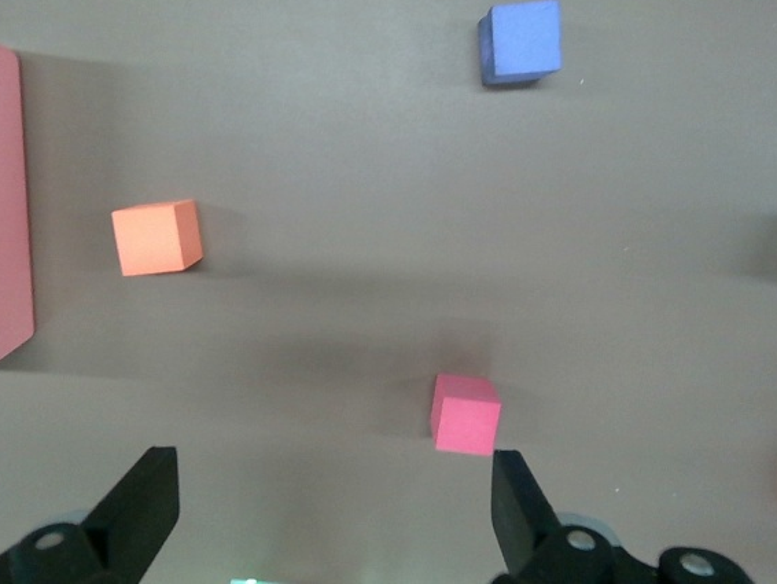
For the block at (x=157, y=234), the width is 80 mm.
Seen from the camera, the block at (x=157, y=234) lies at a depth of 498 mm.
